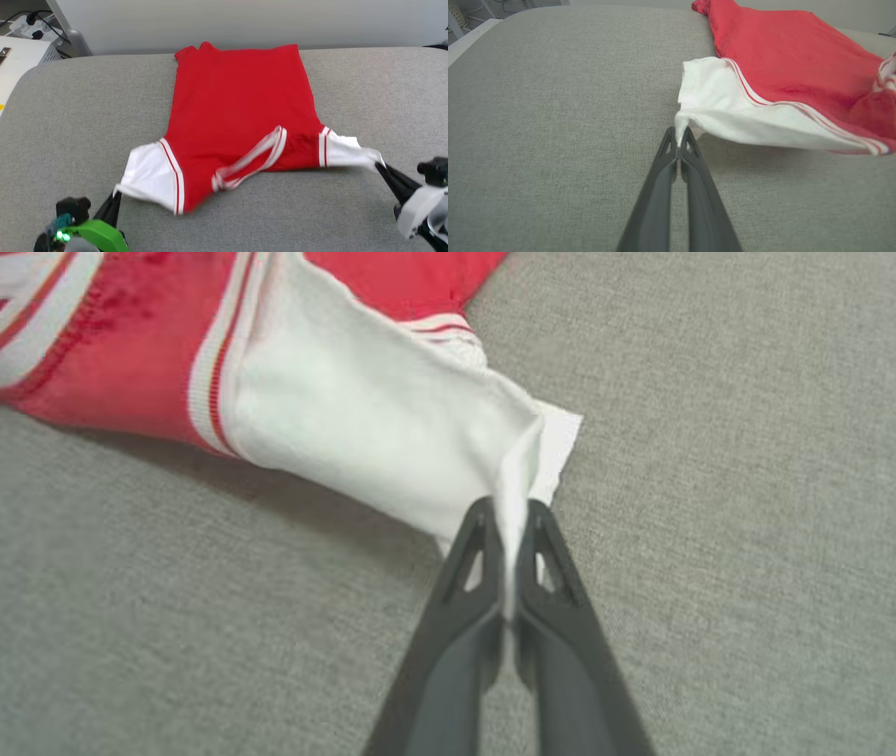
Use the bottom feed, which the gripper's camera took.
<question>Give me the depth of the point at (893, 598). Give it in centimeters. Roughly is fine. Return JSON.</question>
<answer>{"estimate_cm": 17}</answer>
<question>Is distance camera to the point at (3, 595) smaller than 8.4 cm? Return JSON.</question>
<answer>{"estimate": false}</answer>
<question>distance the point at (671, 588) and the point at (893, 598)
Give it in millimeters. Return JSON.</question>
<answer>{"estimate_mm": 65}</answer>
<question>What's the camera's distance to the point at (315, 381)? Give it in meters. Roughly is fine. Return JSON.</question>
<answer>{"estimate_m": 0.15}</answer>
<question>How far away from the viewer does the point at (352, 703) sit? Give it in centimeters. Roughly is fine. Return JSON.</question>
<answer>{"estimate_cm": 16}</answer>
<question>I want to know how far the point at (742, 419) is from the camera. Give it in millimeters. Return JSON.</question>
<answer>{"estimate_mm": 201}</answer>
